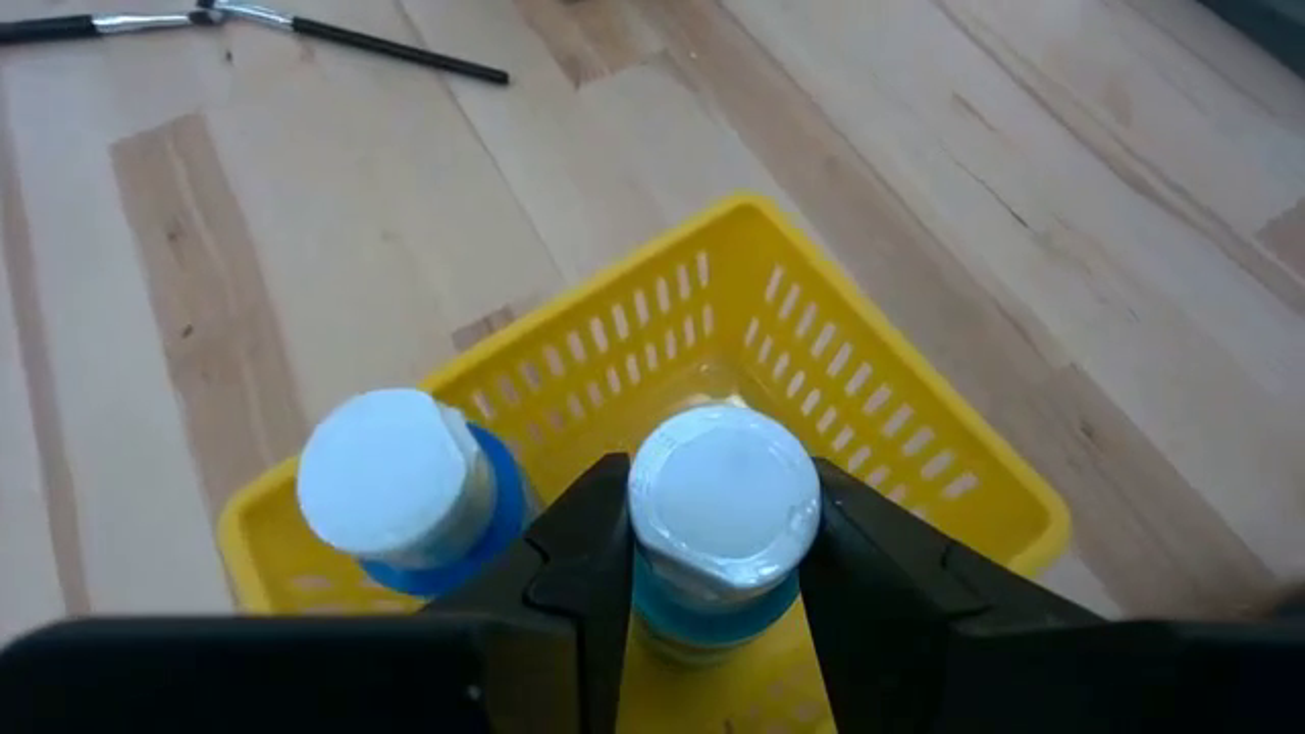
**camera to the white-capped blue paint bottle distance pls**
0.086m

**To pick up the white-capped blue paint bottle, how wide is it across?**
0.024m

